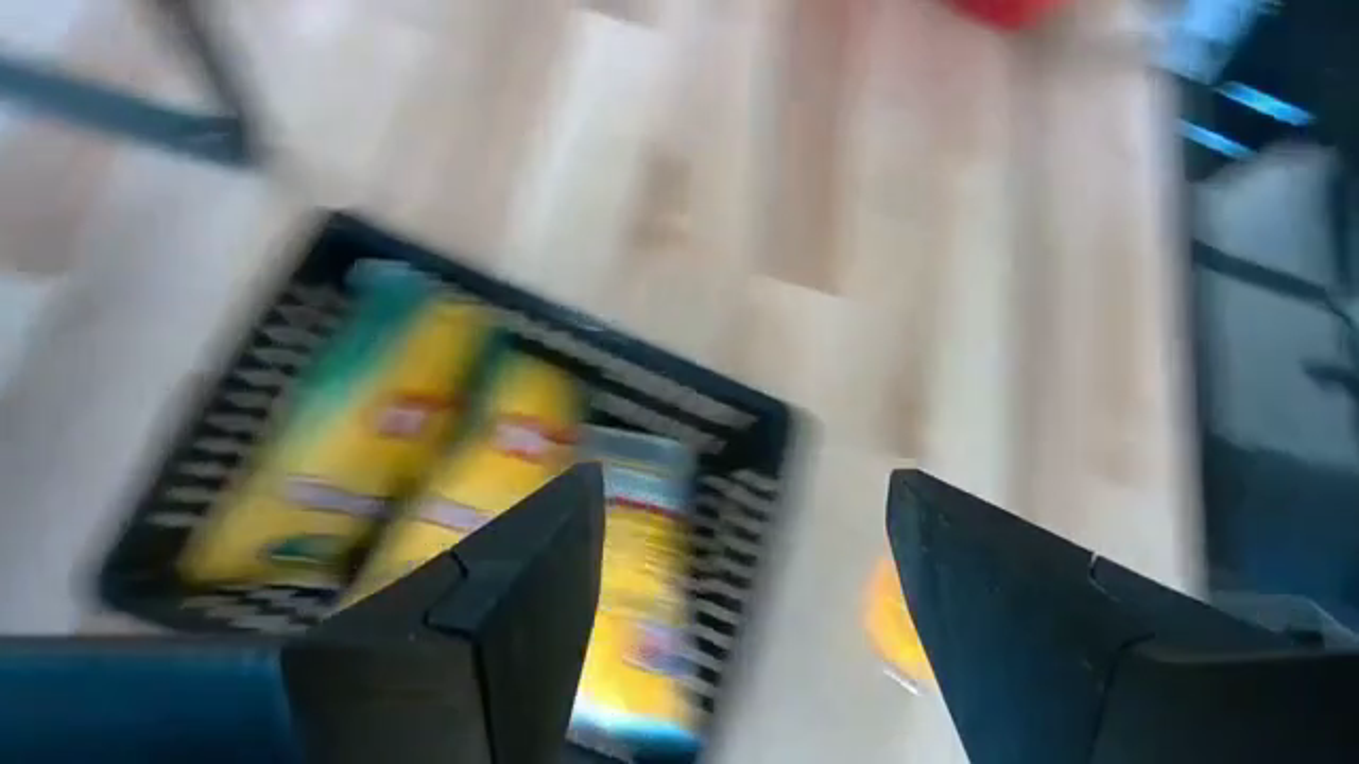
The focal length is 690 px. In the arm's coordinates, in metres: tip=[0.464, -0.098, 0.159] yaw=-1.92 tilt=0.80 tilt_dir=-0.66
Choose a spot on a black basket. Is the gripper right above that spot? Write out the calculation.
Black basket: pixel (659, 395)
Going straight down, the gripper lands at: (625, 578)
Gap right in the picture ≈ 0.009 m
Gap up in the picture ≈ 0.055 m
Picture right, in the arm's axes = (cos(yaw), sin(yaw)) = (cos(-1.92), sin(-1.92)) = (-0.342, -0.940)
Picture up, in the arm's axes = (-sin(yaw), cos(yaw)) = (0.940, -0.342)
Move = gap right · picture right + gap up · picture up = 0.009 · (-0.342, -0.940) + 0.055 · (0.940, -0.342) = (0.049, -0.027) m
Goal = tip + move = (0.464, -0.098) + (0.049, -0.027) = (0.513, -0.125) m
Length of the move = √(0.049² + (-0.027)²) = 0.056 m
Lined up (within 0.02 m)? 0.056 ≥ 0.02, so no
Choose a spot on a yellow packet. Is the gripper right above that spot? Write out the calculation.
Yellow packet: pixel (366, 427)
Going straight down, the gripper lands at: (625, 578)
Gap right in the picture ≈ -0.072 m
Gap up in the picture ≈ 0.037 m
Picture right, in the arm's axes = (cos(yaw), sin(yaw)) = (cos(-1.92), sin(-1.92)) = (-0.342, -0.940)
Picture up, in the arm's axes = (-sin(yaw), cos(yaw)) = (0.940, -0.342)
Move = gap right · picture right + gap up · picture up = -0.072 · (-0.342, -0.940) + 0.037 · (0.940, -0.342) = (0.059, 0.055) m
Goal = tip + move = (0.464, -0.098) + (0.059, 0.055) = (0.523, -0.043) m
Length of the move = √(0.059² + 0.055²) = 0.081 m
Lined up (within 0.02 m)? 0.081 ≥ 0.02, so no
